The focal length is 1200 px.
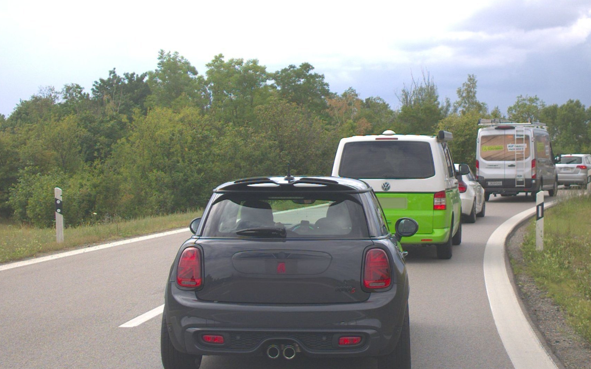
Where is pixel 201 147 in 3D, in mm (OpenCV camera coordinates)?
(-3732, -1476, 47730)

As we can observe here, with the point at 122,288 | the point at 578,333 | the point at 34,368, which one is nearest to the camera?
the point at 34,368

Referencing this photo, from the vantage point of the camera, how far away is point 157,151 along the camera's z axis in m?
48.3

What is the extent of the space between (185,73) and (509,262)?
4609cm

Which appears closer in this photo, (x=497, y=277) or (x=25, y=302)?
(x=25, y=302)

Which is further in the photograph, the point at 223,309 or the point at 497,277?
the point at 497,277

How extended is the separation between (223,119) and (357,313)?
46438 mm

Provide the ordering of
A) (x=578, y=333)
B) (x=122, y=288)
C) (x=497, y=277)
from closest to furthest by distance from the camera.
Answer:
(x=578, y=333)
(x=122, y=288)
(x=497, y=277)

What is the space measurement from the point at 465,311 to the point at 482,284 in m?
2.78

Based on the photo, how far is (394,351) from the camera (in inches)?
304

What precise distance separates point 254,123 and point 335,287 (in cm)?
5392

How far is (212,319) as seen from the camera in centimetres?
789

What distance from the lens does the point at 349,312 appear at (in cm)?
786

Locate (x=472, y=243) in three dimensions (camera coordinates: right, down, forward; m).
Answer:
(3.24, 1.07, 21.95)

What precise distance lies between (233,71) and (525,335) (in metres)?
51.6

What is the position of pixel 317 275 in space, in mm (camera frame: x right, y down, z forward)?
(142, 592, 7850)

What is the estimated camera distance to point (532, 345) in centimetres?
1009

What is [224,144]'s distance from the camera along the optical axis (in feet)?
182

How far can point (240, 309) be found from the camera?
25.7 ft

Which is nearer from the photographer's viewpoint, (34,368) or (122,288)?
(34,368)

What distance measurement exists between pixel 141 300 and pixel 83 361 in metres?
4.14

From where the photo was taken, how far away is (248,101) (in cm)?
6129

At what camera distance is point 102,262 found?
18.4 m
